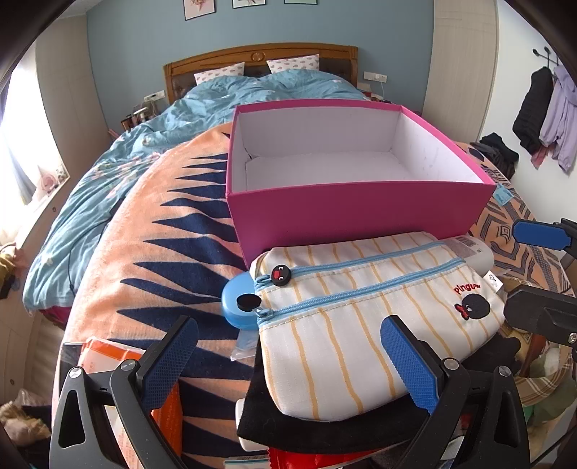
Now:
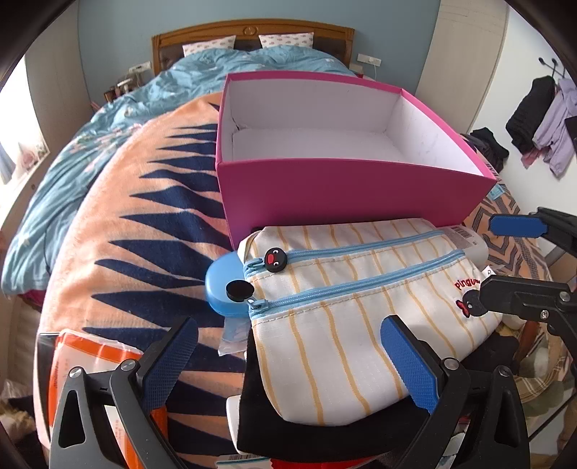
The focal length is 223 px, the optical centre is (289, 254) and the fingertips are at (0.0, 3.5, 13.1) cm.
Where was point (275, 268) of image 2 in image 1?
[280, 282]
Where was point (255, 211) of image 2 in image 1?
[265, 235]
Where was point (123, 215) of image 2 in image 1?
[147, 239]
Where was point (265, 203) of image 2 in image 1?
[273, 227]
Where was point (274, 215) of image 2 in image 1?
[282, 238]
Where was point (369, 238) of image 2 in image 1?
[369, 253]
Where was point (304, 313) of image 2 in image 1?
[304, 318]
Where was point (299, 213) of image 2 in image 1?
[305, 234]
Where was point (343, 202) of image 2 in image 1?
[345, 222]
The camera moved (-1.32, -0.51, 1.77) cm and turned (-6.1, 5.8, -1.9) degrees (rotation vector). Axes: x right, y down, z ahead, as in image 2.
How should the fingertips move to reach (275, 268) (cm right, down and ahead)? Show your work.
In image 1: (280, 282)
Lens distortion: too large to triangulate
Estimated depth ≈ 15.0 cm
Right of the camera = (x - centre x) × depth / focal length = (275 - 289) × 15.0 / 223 = -0.9 cm
Down from the camera = (y - centre y) × depth / focal length = (268 - 254) × 15.0 / 223 = 0.9 cm
Offset = (right, down, depth) - fingertips = (-0.9, 0.9, 15.0) - (0.0, 3.5, 13.1) = (-0.9, -2.6, 1.9) cm
Between the fingers? no
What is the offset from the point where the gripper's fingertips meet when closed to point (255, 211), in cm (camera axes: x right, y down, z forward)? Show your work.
In image 1: (265, 235)
Lens distortion: small
Without the rotation = (265, 235) rotated by (6.1, -5.8, 1.9) degrees = (242, 209)
Parallax in x = 242 - 255 = -13 px
Pixels from centre = 242 - 289 = -47 px
Depth = (focal length × move right - pixels from centre × move ahead) / parallax = (223 × (-1.32) - (-47) × 1.77) / (-13) = (-294.36 - (-83.19)) / (-13) = -211.17 / (-13) = 16.2 cm
Right of the camera ≈ -2.6 cm
Down from the camera ≈ -3.2 cm
Offset = (right, down, depth) - fingertips = (-2.6, -3.2, 16.2) - (0.0, 3.5, 13.1) = (-2.6, -6.7, 3.1) cm
Between the fingers? no
